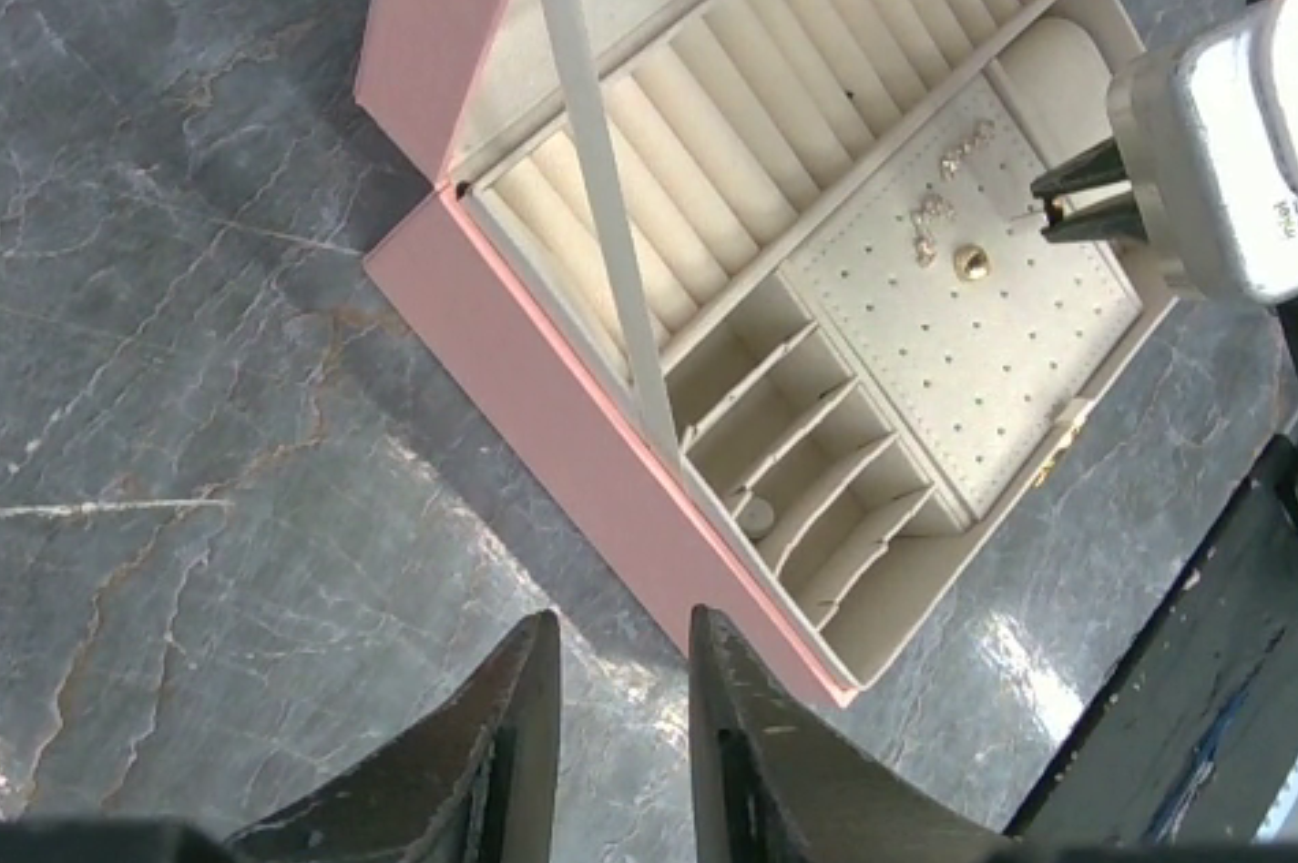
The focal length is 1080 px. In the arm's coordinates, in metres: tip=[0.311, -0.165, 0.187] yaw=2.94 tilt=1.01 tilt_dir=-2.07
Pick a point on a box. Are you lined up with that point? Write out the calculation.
Box: pixel (730, 102)
Going straight down, the gripper lands at: (369, 606)
Gap right in the picture ~ 0.083 m
Gap up in the picture ~ 0.137 m
Picture right, in the arm's axes = (cos(yaw), sin(yaw)) = (cos(2.94), sin(2.94)) = (-0.980, 0.200)
Picture up, in the arm's axes = (-sin(yaw), cos(yaw)) = (-0.200, -0.980)
Move = gap right * picture right + gap up * picture up = 0.083 * (-0.980, 0.200) + 0.137 * (-0.200, -0.980) = (-0.109, -0.118) m
Goal = tip + move = (0.311, -0.165) + (-0.109, -0.118) = (0.202, -0.283) m
Length of the move = sqrt((-0.109)**2 + (-0.118)**2) = 0.161 m
Lined up (within 0.02 m)? 0.161 >= 0.02, so no
